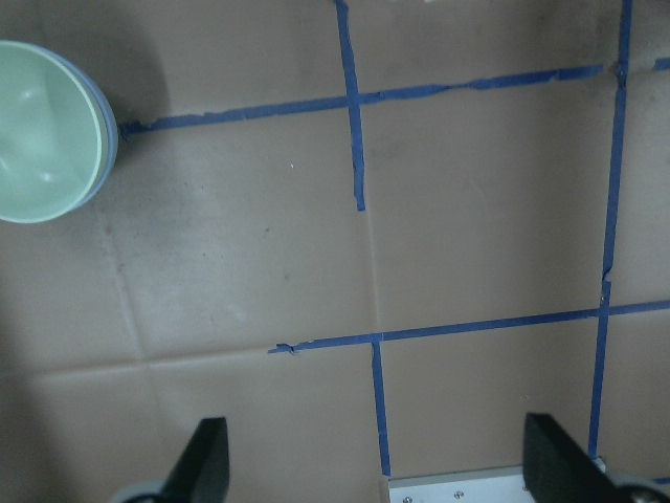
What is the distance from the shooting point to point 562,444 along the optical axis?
0.407 feet

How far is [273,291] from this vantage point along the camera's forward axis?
483 mm

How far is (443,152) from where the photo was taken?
0.441 m

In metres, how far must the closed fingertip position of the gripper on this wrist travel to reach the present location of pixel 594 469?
0.068

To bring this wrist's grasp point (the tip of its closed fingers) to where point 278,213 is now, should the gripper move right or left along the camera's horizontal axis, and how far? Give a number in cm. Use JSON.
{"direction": "left", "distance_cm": 7.0}

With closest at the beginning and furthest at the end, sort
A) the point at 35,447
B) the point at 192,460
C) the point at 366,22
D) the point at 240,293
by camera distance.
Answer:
1. the point at 192,460
2. the point at 366,22
3. the point at 240,293
4. the point at 35,447

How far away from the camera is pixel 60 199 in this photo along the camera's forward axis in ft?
1.320

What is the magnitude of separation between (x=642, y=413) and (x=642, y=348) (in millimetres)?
86

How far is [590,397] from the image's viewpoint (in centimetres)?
53.4

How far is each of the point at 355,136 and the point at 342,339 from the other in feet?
0.676

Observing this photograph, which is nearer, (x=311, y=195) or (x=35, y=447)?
(x=311, y=195)

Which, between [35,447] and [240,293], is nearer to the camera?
[240,293]

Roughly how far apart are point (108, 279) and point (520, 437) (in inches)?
18.75

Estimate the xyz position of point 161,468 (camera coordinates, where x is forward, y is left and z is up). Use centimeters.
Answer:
(55.3, 20.6, -25.3)

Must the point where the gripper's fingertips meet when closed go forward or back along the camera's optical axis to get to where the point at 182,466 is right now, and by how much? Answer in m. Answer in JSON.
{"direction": "back", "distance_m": 0.044}

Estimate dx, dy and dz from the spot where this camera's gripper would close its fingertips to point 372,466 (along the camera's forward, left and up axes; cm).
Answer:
(39.9, -2.5, -19.2)

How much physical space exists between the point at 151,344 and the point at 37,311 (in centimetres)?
11.6

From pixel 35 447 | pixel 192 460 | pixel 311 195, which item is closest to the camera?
pixel 192 460

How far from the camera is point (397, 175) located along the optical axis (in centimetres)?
44.7

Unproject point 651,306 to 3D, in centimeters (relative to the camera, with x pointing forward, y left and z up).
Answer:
(49.8, -32.1, -6.0)

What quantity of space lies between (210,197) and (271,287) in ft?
0.346

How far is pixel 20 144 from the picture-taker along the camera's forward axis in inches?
16.36

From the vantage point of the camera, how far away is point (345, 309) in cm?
49.1

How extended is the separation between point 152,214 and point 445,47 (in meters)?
0.303

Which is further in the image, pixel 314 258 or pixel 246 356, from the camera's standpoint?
pixel 246 356

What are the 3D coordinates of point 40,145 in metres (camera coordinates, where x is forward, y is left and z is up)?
(0.418, 0.261, 0.089)

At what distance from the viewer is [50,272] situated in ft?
1.544
